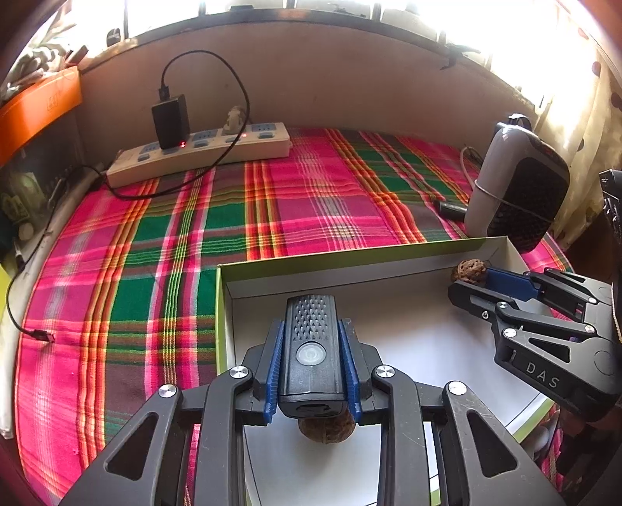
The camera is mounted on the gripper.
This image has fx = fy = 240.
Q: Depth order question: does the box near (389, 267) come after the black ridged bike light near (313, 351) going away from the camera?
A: Yes.
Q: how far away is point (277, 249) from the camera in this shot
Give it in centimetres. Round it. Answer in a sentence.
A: Point (277, 249) is at a depth of 18 cm.
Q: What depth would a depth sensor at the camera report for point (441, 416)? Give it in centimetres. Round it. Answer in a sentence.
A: In camera coordinates, point (441, 416) has a depth of 6 cm.
